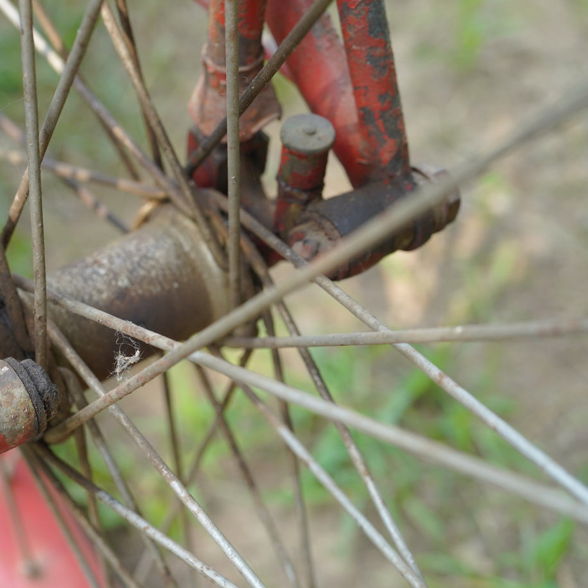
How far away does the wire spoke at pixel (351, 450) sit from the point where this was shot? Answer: 0.322 m
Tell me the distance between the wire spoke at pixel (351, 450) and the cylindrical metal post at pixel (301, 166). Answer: 0.082 m
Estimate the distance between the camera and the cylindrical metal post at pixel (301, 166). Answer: 0.310 m
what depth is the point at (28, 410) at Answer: 0.268 m
